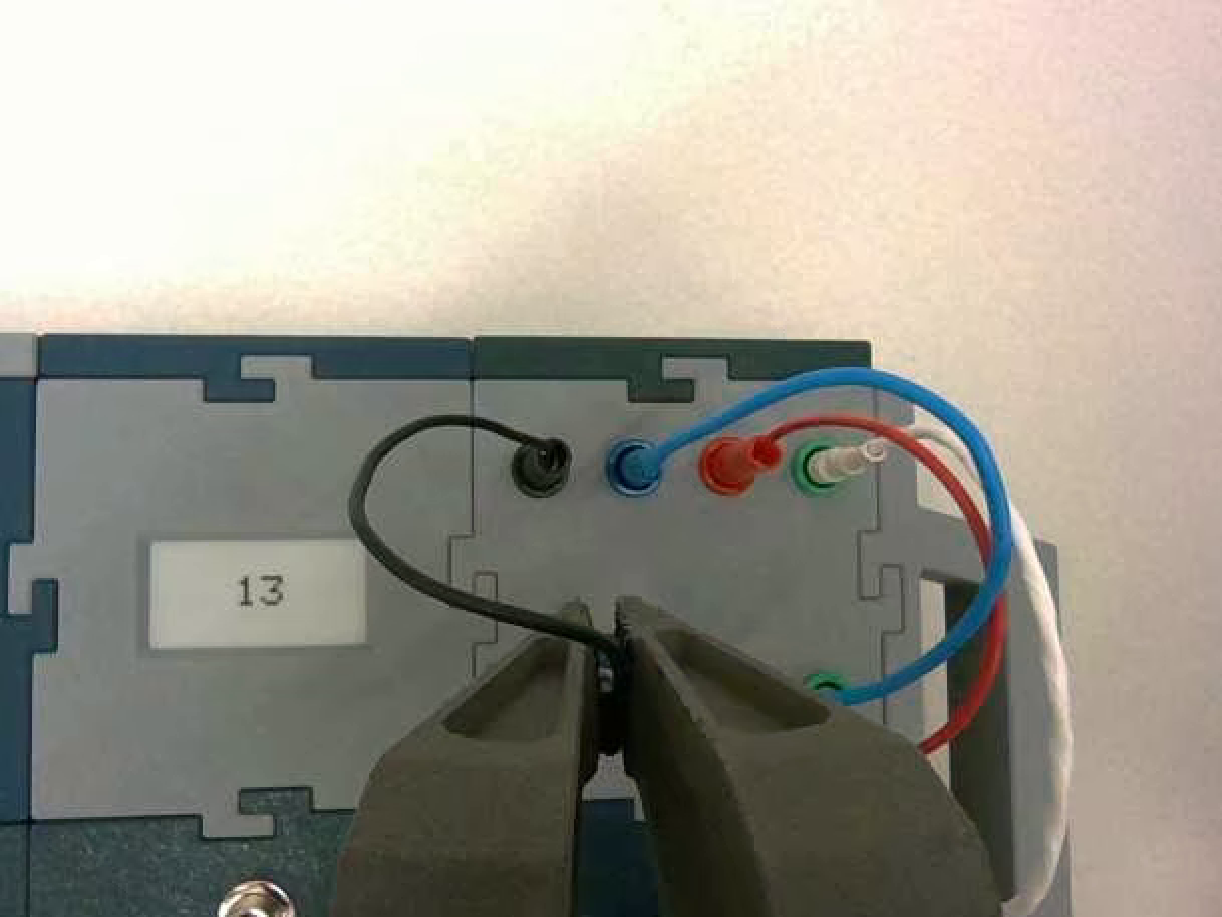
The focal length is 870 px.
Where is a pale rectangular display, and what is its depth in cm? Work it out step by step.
Pixel: (265, 592)
Endpoints: (150, 595), (363, 592)
Apparent size = √((363 - 150)² + (595 - 592)²) = 213 px
True size ≈ 4.8 cm
Depth = focal length × true size / apparent size = 870 × 4.8 / 213 = 19.6 cm
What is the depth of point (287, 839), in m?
0.20
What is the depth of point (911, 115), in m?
0.32
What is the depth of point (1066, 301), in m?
0.32
